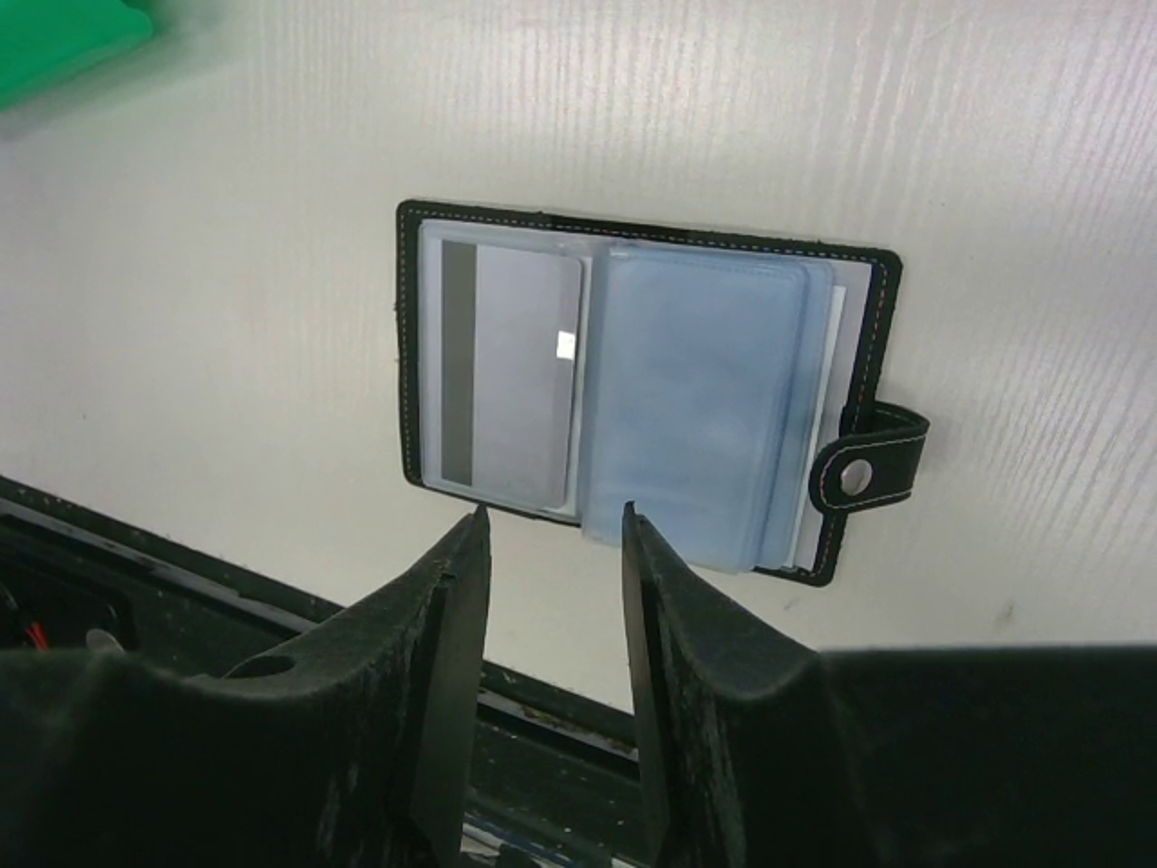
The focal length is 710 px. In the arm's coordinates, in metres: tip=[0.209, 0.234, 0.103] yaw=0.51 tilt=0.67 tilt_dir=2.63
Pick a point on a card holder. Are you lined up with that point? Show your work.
Card holder: pixel (597, 366)
Going straight down, the gripper lands at: (660, 427)
Gap right in the image: about -0.021 m
Gap up in the image: about 0.018 m
Image right, in the arm's axes = (cos(yaw), sin(yaw)) = (cos(0.51), sin(0.51)) = (0.873, 0.488)
Image up, in the arm's axes = (-sin(yaw), cos(yaw)) = (-0.488, 0.873)
Move = gap right * image right + gap up * image up = -0.021 * (0.873, 0.488) + 0.018 * (-0.488, 0.873) = (-0.027, 0.005) m
New position = tip + move = (0.209, 0.234) + (-0.027, 0.005) = (0.182, 0.239) m
Distance to move = sqrt((-0.027)^2 + 0.005^2) = 0.027 m
Lined up (within 0.02 m)? 0.027 >= 0.02, so no
